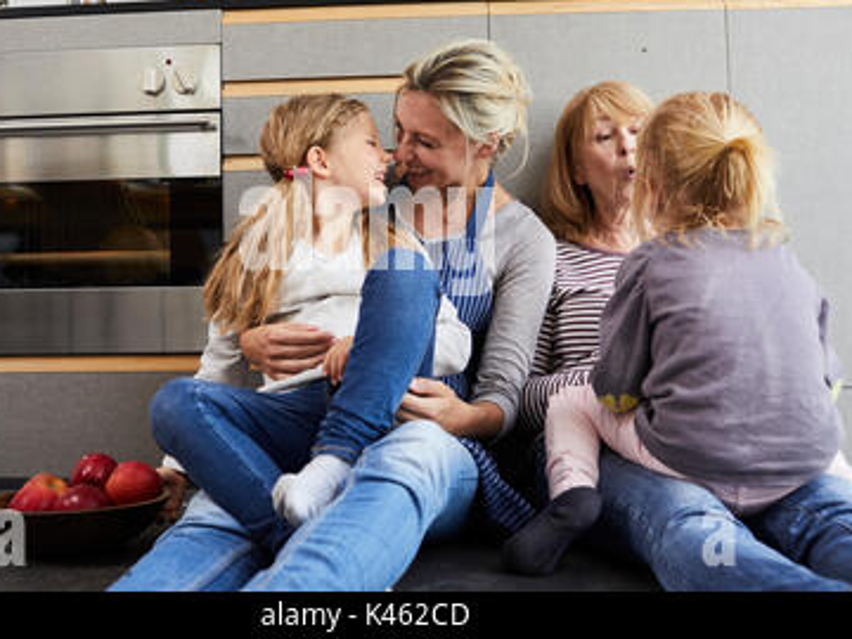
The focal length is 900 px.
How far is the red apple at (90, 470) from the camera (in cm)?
145.0
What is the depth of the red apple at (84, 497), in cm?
135.4
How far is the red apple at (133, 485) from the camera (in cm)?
140.2
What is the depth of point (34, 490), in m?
1.347
